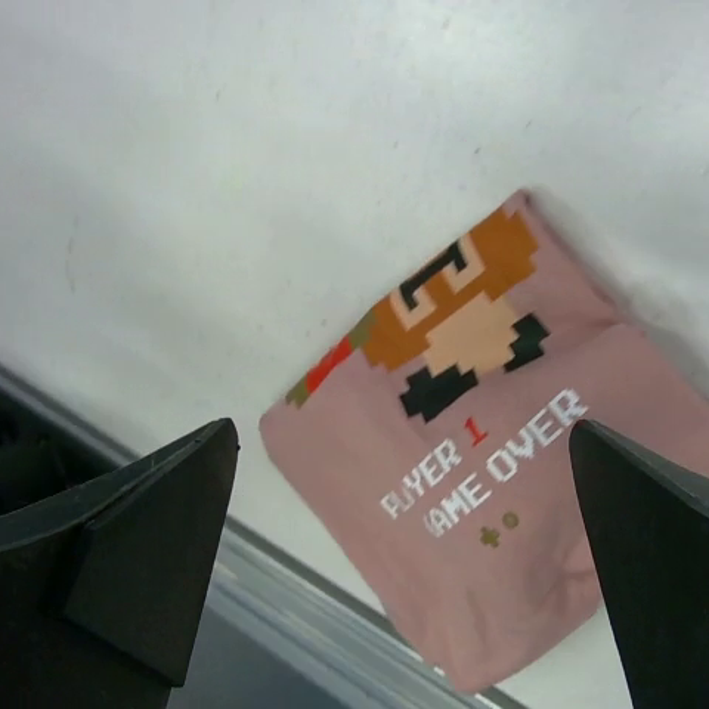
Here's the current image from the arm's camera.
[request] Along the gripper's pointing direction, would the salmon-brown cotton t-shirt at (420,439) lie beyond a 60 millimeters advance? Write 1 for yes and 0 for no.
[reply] 1
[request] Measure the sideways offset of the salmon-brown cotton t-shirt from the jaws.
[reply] 8 millimeters to the right
